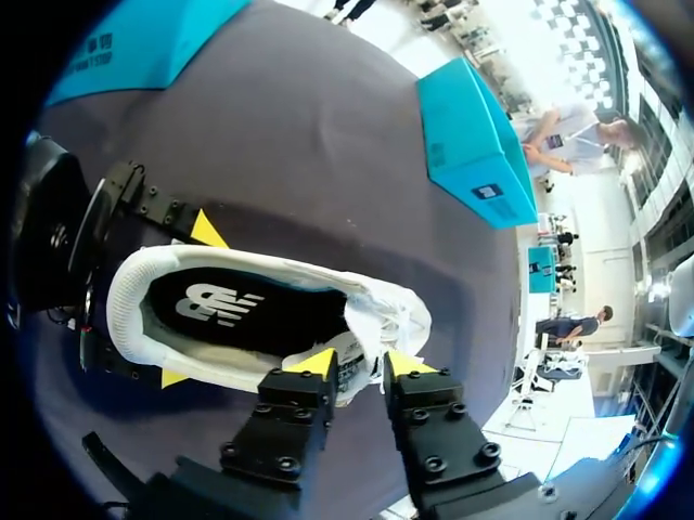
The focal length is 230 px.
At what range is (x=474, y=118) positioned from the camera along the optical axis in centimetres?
28.8

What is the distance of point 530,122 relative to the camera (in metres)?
0.761

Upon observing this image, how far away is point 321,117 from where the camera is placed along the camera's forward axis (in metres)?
0.235

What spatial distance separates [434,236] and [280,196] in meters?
0.251

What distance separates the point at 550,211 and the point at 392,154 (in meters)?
6.713

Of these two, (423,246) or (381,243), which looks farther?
(423,246)

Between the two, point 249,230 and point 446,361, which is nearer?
point 249,230

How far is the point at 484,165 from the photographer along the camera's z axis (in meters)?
0.294

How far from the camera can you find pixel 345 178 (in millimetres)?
252

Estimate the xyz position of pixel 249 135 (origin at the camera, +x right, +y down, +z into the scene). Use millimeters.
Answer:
(-112, -130, 181)

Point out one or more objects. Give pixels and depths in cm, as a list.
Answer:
- black insole [240, 310]: 13.9 cm

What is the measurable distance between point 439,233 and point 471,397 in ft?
1.333

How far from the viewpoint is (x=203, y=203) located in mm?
155

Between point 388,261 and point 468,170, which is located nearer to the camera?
point 388,261

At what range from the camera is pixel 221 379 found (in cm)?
9.4

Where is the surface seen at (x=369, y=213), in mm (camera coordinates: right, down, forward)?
(9, -63, 272)

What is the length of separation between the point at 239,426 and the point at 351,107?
16.00 inches

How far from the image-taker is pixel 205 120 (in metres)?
0.149
